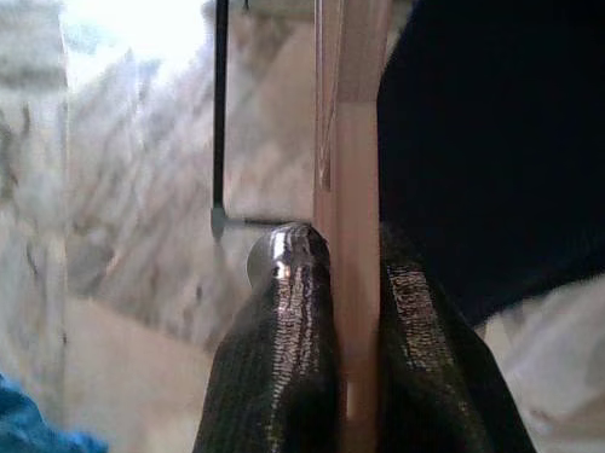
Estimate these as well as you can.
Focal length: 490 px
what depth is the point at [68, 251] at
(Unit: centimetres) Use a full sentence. The distance from the camera to the point at [68, 251] is 81.2 centimetres.
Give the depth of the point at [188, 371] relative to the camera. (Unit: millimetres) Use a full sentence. The camera is separated from the point at [188, 371] by 726 millimetres.
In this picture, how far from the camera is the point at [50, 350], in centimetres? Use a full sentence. In camera coordinates, the point at [50, 350] has a depth of 71.7 centimetres.
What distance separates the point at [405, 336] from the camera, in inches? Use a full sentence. The distance between the lens and the point at [405, 336] is 2.4 inches.
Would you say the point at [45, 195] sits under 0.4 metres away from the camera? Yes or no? No.
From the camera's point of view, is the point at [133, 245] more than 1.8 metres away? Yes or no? No.
